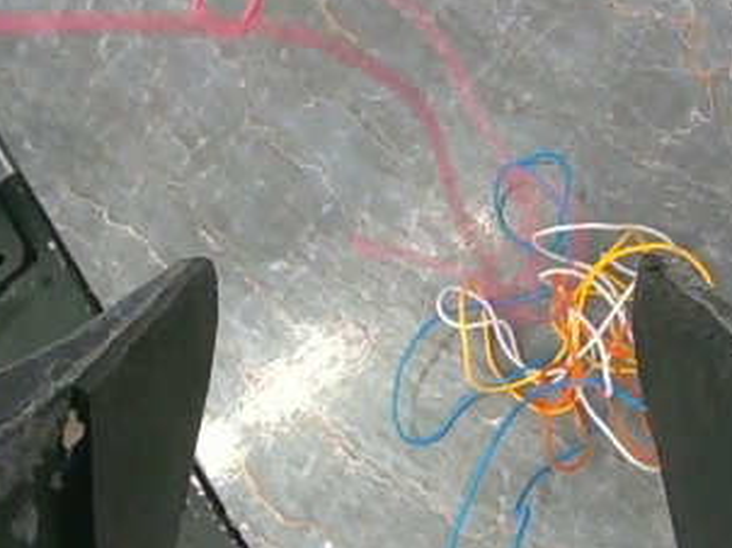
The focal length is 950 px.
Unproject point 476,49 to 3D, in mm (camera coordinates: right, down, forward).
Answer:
(54, -110, 452)

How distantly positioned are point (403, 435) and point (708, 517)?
328 millimetres

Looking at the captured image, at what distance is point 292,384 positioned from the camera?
45.4cm

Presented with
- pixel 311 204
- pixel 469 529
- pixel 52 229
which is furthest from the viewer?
pixel 52 229

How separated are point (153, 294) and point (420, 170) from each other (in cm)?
33.0

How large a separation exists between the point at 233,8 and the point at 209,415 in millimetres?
208

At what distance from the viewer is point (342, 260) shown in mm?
456

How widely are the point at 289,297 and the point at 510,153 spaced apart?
0.125 meters

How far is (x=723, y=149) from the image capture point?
1.353 ft

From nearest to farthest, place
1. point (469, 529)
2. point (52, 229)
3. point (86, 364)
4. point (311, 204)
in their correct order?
point (86, 364) → point (469, 529) → point (311, 204) → point (52, 229)

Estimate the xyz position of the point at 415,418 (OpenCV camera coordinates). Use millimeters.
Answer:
(23, 64, 435)

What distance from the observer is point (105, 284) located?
1.607ft

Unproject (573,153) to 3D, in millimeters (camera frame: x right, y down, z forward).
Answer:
(96, -56, 431)

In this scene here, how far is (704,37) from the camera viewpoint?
0.421 m

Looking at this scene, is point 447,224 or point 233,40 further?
point 233,40

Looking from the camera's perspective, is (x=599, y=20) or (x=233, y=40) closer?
(x=599, y=20)

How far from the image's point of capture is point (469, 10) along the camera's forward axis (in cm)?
45.6

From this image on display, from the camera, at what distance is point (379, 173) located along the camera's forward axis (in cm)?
45.7

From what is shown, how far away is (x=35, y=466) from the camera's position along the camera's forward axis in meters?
0.085

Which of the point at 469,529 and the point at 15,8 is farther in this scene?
the point at 15,8

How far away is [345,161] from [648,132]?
0.476 feet

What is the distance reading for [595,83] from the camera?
1.421 feet

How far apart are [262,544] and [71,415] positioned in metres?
0.371
